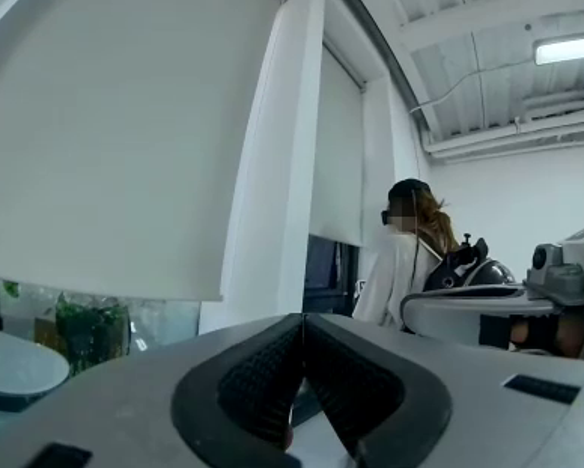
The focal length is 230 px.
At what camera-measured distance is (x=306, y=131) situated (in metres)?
0.58

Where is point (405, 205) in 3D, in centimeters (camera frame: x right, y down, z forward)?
(43.8, -10.3, 81.5)

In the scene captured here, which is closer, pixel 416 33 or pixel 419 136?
pixel 416 33

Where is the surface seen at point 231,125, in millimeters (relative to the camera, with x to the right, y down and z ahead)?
(-185, -322, 620)

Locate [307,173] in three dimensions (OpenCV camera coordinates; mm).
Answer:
(42, -158, 581)

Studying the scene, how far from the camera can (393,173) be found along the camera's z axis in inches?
45.82

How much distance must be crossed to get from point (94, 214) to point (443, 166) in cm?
286.4

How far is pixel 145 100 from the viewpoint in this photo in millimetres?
435

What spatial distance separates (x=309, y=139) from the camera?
23.24 inches

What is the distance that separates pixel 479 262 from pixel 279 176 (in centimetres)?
62.7

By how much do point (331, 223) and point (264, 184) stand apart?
0.51 metres

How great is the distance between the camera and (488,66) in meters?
1.17

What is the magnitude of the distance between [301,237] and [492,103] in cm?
247.7

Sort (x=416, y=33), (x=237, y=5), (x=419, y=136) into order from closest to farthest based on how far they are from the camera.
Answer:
(x=237, y=5)
(x=416, y=33)
(x=419, y=136)

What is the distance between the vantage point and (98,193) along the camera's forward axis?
1.268ft

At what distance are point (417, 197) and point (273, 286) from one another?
62.7 cm

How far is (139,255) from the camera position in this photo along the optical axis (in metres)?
0.46

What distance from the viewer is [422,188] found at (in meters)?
0.80

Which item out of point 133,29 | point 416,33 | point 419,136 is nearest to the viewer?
point 133,29

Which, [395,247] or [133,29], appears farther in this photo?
[395,247]

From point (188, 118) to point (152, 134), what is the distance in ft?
0.37

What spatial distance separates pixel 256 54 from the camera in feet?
2.21
